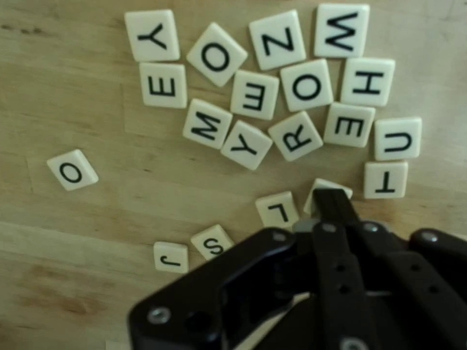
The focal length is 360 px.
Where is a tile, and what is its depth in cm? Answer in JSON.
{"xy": [276, 30], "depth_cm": 13.6}
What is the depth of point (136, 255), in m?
0.207
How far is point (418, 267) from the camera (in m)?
0.097
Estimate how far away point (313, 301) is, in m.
0.092
